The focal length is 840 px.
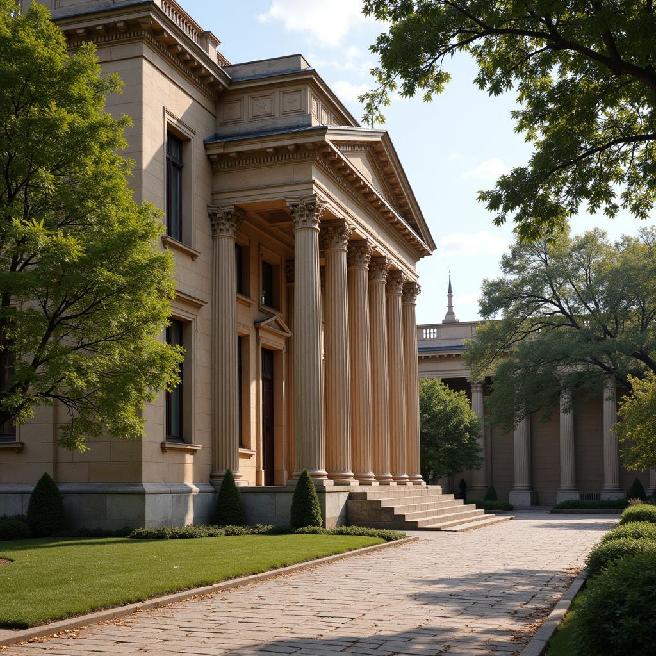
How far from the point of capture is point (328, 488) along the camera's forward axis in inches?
1007

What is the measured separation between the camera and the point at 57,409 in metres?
22.6

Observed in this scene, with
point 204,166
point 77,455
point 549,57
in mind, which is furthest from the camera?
point 204,166

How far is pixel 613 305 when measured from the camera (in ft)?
143

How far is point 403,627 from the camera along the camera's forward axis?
32.4 ft

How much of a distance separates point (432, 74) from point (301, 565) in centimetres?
946

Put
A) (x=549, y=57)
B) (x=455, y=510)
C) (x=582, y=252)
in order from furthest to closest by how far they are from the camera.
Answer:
(x=582, y=252), (x=455, y=510), (x=549, y=57)

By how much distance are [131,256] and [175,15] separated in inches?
497

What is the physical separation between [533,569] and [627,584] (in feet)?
32.3

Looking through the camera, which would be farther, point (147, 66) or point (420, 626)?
point (147, 66)

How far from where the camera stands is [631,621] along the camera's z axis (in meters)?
6.51

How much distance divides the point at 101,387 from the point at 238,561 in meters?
4.31

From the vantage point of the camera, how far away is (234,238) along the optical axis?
2780 cm

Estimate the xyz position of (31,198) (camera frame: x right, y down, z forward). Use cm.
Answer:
(-581, -254, 1652)

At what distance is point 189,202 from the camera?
26.3 metres

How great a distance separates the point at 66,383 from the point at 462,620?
9326 millimetres

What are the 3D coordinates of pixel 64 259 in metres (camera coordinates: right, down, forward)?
(-4.72, -1.23, 15.12)

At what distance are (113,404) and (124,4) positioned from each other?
12.6 meters

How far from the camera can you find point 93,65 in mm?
17297

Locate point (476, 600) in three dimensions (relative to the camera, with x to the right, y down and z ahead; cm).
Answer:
(213, 392, 1213)

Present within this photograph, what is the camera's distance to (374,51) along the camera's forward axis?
49.7 feet

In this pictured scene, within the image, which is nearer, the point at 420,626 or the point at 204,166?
the point at 420,626
